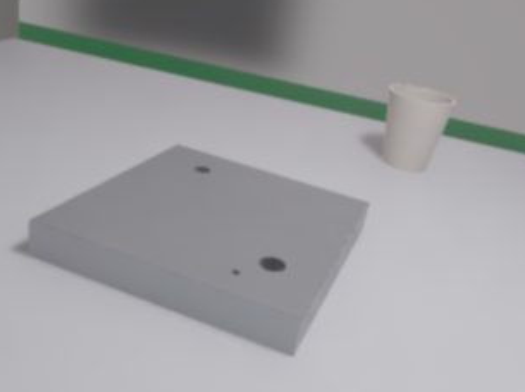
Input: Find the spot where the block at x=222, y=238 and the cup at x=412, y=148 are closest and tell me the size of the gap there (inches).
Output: ~8 inches
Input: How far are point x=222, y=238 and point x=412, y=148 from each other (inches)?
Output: ~15 inches
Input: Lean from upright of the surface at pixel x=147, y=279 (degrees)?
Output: ~0 degrees
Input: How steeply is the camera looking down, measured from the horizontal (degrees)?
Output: ~25 degrees
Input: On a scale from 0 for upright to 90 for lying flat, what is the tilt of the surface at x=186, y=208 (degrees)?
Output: ~90 degrees
